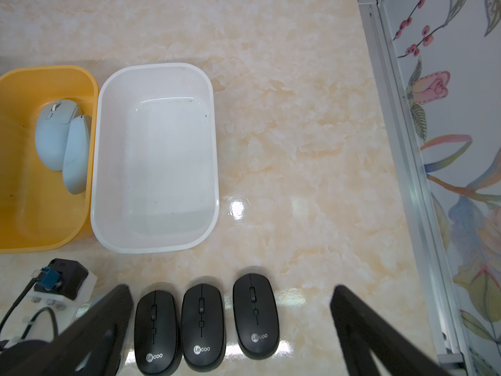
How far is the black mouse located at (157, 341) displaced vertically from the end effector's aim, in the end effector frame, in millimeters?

down by 201

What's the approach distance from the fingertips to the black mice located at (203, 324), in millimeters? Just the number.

103

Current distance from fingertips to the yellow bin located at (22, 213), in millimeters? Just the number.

399

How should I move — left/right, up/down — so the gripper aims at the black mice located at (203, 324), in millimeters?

left by 37, down by 188

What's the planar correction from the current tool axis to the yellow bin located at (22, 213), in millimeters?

left by 327, down by 101

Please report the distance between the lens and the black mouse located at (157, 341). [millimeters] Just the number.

266

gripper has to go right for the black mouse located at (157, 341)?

No

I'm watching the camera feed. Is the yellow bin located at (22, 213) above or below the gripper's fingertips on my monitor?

Above

